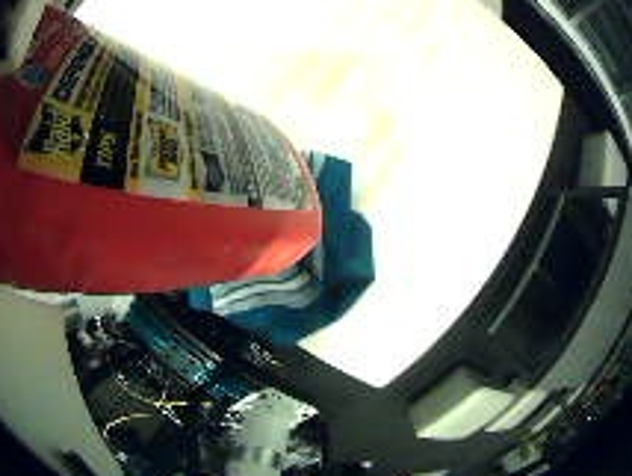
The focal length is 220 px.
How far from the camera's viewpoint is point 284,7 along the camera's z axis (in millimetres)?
311

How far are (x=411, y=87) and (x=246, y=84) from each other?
35.0 centimetres

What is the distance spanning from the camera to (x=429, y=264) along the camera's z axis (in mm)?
438

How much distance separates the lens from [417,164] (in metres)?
0.39

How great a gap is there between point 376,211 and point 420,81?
11.27 inches

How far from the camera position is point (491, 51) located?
32.7cm

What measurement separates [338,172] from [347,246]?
0.12m

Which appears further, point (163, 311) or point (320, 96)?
point (163, 311)

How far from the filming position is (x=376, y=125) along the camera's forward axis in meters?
0.38

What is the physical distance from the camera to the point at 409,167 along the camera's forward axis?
395 mm

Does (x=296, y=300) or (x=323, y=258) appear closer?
(x=296, y=300)

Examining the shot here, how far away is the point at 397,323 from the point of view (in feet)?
1.54

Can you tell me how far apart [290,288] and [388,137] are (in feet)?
1.03

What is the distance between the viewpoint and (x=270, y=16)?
31.8 centimetres

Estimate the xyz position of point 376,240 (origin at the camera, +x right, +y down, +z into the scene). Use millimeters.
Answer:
(114, 9, 428)

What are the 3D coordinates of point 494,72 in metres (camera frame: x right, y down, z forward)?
(0.452, -0.340, 0.341)

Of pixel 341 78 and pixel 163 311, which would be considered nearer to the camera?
pixel 341 78

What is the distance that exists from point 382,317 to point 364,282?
13.1 cm

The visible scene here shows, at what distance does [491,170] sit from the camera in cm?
39.4

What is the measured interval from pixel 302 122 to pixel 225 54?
24.7 cm

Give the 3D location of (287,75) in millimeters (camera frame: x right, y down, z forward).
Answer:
(-55, -316, 355)
